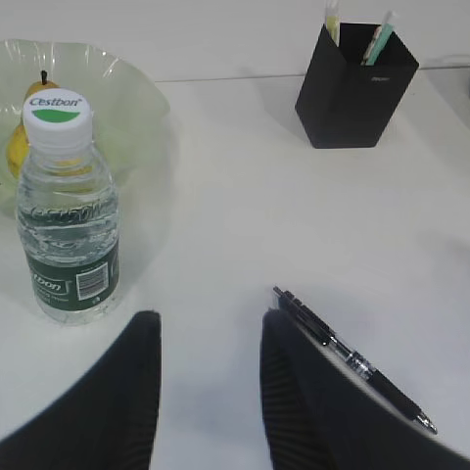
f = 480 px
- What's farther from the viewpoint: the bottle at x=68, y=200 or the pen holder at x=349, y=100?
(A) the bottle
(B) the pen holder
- B
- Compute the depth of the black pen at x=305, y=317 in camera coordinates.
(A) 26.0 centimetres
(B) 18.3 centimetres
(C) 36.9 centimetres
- C
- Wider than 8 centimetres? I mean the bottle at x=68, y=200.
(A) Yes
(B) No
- B
